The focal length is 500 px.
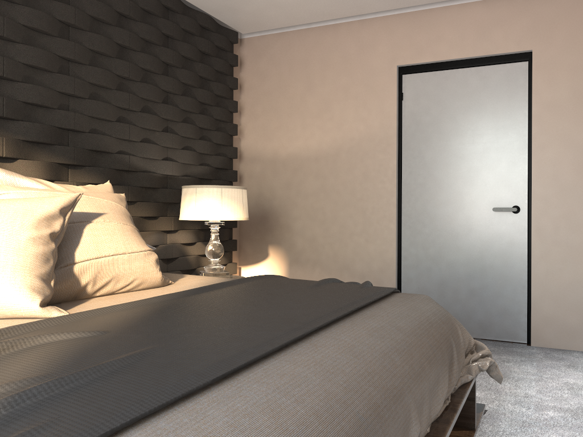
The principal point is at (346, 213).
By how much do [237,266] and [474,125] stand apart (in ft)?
7.77

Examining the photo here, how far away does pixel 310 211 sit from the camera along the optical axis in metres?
4.23

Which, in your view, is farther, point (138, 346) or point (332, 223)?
point (332, 223)

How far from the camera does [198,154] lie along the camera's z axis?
388 cm

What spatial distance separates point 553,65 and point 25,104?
327cm

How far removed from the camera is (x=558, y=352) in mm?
3371

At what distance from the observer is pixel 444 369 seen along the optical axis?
1.70m

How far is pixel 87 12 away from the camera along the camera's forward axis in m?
2.95

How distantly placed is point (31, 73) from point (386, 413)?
260 cm

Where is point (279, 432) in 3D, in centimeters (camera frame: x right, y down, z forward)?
(-12, 38, 88)

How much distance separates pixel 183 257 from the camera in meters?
3.71

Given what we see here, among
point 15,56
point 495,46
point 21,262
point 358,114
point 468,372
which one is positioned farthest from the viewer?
point 358,114

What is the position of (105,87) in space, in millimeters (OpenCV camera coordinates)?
(-1488, -775, 3088)

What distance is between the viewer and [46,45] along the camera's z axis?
2.72 metres

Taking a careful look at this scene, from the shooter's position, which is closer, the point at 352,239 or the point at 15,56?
the point at 15,56

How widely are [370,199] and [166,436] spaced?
329cm

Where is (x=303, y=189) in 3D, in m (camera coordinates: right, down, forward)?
(-0.37, -0.21, 4.26)

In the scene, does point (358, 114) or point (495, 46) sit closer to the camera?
point (495, 46)

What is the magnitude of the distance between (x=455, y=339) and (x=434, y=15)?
8.98 feet

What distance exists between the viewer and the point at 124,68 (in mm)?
3188

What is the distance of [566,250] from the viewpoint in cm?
344

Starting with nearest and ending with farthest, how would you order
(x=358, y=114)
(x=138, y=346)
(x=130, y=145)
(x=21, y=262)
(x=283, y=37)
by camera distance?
1. (x=138, y=346)
2. (x=21, y=262)
3. (x=130, y=145)
4. (x=358, y=114)
5. (x=283, y=37)

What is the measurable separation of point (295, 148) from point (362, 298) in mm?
2660
